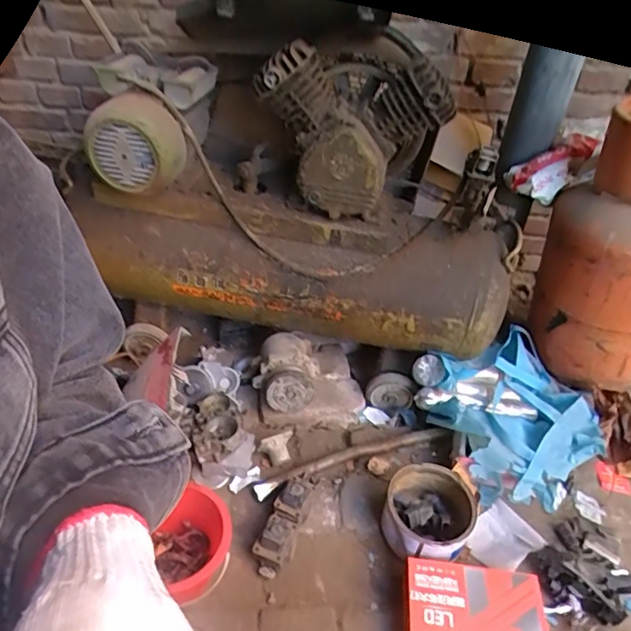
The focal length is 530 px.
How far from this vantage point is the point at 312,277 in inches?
39.98

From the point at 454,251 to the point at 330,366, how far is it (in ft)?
1.309

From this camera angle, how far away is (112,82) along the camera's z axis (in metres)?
0.893

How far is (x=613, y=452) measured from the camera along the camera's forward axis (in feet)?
3.708

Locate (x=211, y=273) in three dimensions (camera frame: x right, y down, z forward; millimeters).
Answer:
(-200, -82, 1029)

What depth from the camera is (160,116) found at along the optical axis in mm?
888

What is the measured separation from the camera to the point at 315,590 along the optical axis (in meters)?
0.874

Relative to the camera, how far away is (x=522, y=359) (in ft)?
3.891

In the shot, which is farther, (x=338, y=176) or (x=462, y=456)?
(x=462, y=456)

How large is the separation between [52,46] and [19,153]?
1201mm

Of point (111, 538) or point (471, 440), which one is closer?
point (111, 538)

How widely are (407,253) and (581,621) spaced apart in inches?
26.54

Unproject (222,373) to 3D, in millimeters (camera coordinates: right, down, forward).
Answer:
(-188, 119, 1084)

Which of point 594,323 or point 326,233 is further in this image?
point 594,323

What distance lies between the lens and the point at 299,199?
985 millimetres

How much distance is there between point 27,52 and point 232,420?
101.7 centimetres

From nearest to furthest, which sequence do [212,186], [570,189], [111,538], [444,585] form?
[111,538]
[444,585]
[212,186]
[570,189]

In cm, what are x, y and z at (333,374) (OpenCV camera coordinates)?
(4.2, 13.5, 121.7)

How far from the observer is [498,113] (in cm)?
107.9

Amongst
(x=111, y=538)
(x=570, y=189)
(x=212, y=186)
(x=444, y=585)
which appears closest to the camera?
(x=111, y=538)

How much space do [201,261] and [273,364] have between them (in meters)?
0.259

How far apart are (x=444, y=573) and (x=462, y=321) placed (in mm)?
450

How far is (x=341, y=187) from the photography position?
35.98 inches
